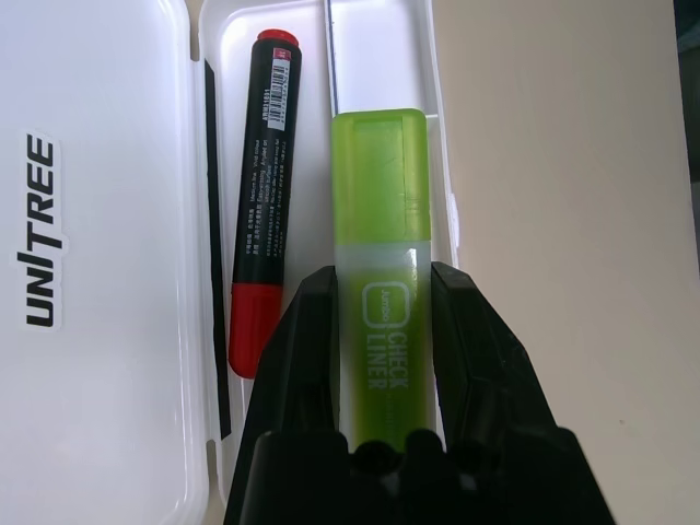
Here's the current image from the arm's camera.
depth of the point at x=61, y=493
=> about 114 mm
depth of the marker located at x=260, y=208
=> about 149 mm
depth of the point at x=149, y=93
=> about 147 mm
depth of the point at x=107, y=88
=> about 136 mm
